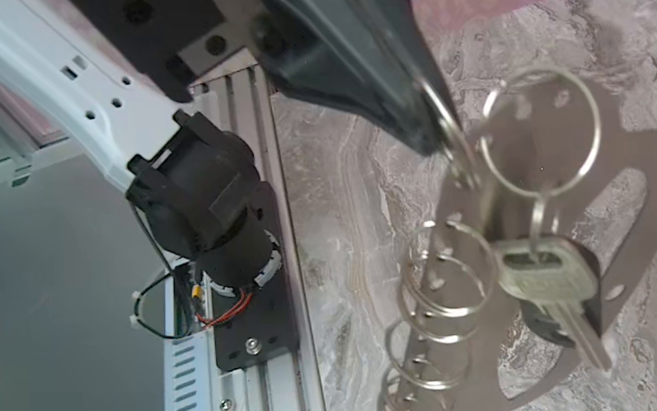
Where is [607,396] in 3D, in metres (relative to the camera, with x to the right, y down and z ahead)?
(0.207, 0.133, 0.367)

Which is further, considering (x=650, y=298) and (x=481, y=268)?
(x=650, y=298)

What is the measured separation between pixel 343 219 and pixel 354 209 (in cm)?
1.5

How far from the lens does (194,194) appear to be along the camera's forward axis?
1.491 ft

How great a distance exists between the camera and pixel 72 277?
2.132 ft

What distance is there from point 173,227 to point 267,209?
0.15m

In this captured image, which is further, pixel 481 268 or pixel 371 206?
pixel 371 206

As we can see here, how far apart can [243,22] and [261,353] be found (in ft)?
1.22

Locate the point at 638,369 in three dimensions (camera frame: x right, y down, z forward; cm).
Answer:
(23.5, 11.5, 37.1)

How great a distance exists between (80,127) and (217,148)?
83mm

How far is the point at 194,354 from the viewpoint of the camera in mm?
532

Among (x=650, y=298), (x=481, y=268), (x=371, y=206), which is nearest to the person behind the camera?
(x=481, y=268)

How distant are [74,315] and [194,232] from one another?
0.22 m

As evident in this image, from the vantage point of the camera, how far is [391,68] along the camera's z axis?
0.345 feet

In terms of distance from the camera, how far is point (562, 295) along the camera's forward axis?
0.11 meters

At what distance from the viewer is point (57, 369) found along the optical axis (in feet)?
1.89

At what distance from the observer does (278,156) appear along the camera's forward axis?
2.201 ft

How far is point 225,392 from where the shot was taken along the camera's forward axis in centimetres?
49.4

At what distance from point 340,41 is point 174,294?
0.51 m

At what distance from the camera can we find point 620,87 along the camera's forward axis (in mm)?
563

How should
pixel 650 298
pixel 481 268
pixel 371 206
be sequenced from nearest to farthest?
pixel 481 268
pixel 650 298
pixel 371 206

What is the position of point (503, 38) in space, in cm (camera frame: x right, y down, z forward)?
(21.5, -18.9, 67.6)
